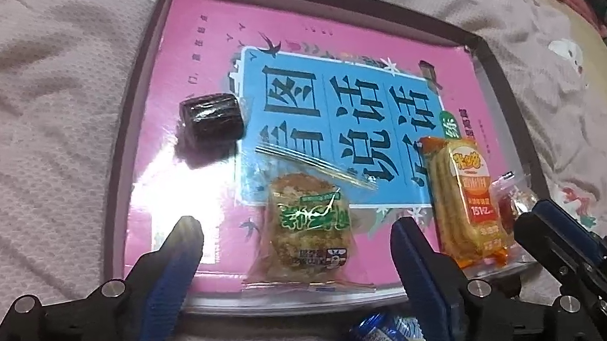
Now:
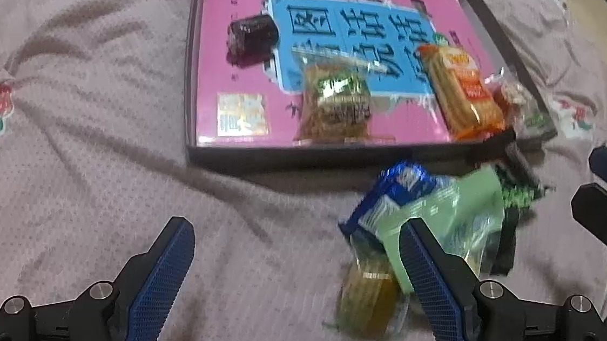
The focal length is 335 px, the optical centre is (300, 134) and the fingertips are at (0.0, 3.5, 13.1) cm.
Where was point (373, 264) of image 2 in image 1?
out of view
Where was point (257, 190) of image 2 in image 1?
out of view
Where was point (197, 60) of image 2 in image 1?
[135, 148]
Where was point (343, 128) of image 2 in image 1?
[310, 274]
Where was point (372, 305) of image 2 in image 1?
out of view
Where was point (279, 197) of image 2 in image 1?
out of view
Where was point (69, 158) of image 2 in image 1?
out of view
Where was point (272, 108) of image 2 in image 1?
[224, 225]
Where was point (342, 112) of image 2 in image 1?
[310, 257]
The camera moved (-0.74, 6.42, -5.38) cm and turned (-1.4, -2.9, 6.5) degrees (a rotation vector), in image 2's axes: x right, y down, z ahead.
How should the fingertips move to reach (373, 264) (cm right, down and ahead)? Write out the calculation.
In image 1: out of view, so can't triangulate
Estimated depth ≈ 15.4 cm
Right of the camera ≈ 3.6 cm
Down from the camera ≈ 6.4 cm
Offset = (right, down, depth) − fingertips = (3.6, 6.4, 15.4) − (0.0, 3.5, 13.1) = (3.6, 2.9, 2.3) cm
Between the fingers? no
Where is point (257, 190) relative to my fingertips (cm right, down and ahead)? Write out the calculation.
In image 1: out of view, so can't triangulate
Estimated depth ≈ 18.1 cm
Right of the camera = (x − centre x) × depth ÷ focal length = (257 − 300) × 18.1 ÷ 335 = -2.3 cm
Down from the camera = (y − centre y) × depth ÷ focal length = (190 − 134) × 18.1 ÷ 335 = 3.0 cm
Offset = (right, down, depth) − fingertips = (-2.3, 3.0, 18.1) − (0.0, 3.5, 13.1) = (-2.3, -0.5, 5.0) cm
Between the fingers? no
